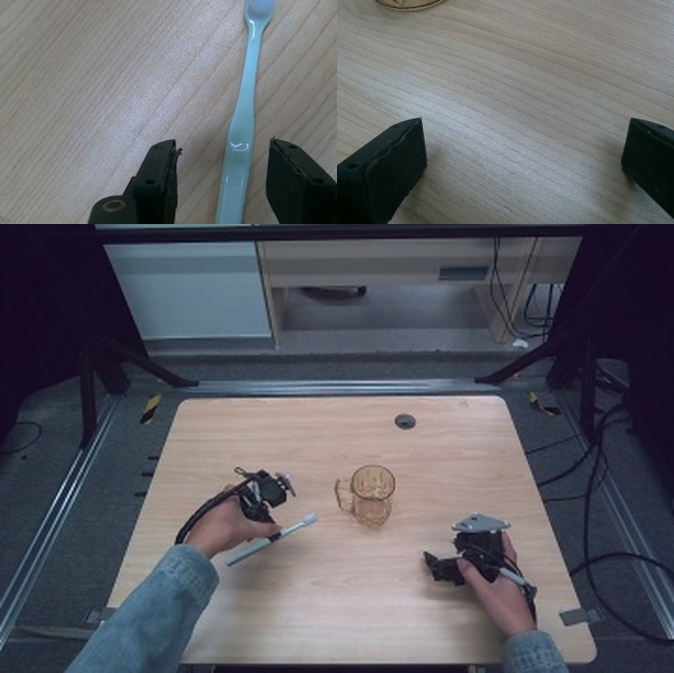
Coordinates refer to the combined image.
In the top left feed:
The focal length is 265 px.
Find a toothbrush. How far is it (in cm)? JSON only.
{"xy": [240, 151], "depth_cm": 12.6}
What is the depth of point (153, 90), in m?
0.129
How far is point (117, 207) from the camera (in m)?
0.070
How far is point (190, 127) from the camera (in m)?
0.131
